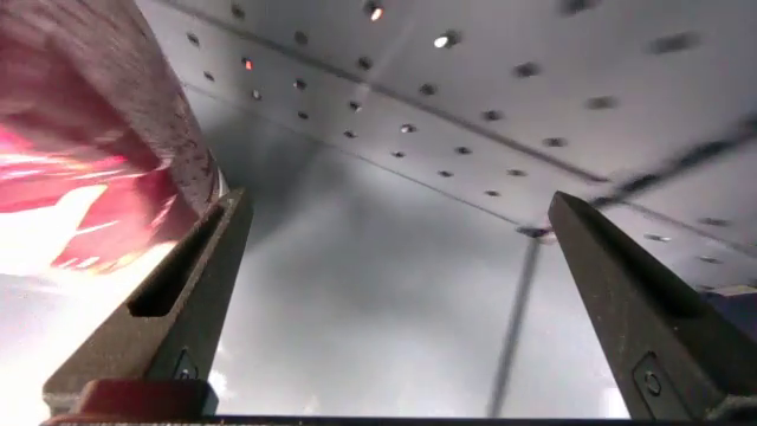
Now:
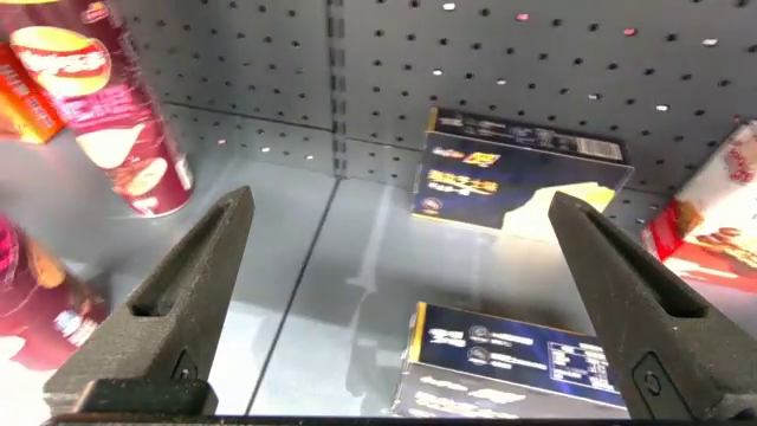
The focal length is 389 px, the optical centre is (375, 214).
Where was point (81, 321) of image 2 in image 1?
out of view
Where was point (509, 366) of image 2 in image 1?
out of view
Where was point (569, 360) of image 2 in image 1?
out of view
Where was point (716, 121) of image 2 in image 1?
out of view
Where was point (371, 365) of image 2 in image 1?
out of view
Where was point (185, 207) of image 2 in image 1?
hidden
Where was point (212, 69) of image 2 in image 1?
out of view
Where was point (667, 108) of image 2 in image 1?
out of view
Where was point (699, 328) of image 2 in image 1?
on the gripper
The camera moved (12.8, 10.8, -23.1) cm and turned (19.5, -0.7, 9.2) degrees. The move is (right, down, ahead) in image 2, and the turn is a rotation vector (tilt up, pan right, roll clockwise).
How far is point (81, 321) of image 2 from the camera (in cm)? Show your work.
In image 1: out of view, so can't triangulate
Depth by eye ~ 28.2 cm
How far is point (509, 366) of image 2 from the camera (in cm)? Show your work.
In image 1: out of view, so can't triangulate
Depth by eye ~ 19.3 cm
